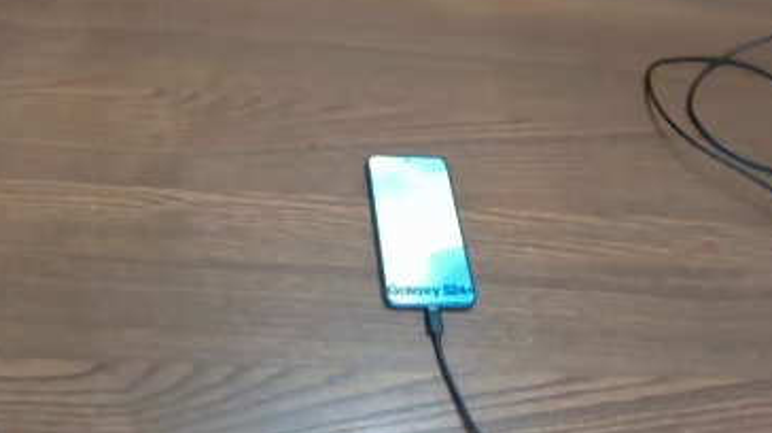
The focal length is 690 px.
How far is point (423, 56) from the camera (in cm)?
73.7
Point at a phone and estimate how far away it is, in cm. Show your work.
Position in the image: (420, 240)
Edges: (376, 238), (462, 226)
Size in the image = √((462 − 376)² + (238 − 226)²) = 87 px
Physical size ≈ 7.7 cm
Distance = focal length × physical size ÷ size in the image = 690 × 7.7 ÷ 87 = 61.1 cm
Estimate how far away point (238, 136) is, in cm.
62.9
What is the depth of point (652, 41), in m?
0.82
